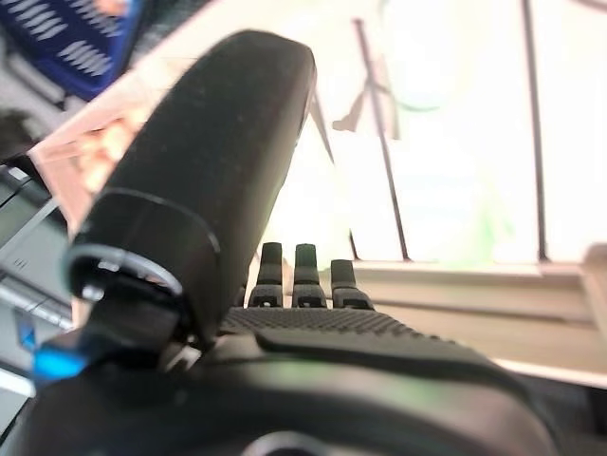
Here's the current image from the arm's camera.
[request] Please report the distance between the lens and the spot at pixel <64, 187>. Say it as you would aloud.
[reply] twenty-five inches
[request] The spot at pixel <82, 193> or the spot at pixel <101, 246>, farther from camera?
[reply] the spot at pixel <82, 193>
[request] Estimate how far from the lens the spot at pixel <122, 286> is. Say it as you would aloud.
[reply] two inches
[request] Not the pixel distance, the real one: how far is the spot at pixel <64, 187> from the spot at pixel <122, 286>? Say it as you would aloud.
[reply] twenty-nine inches
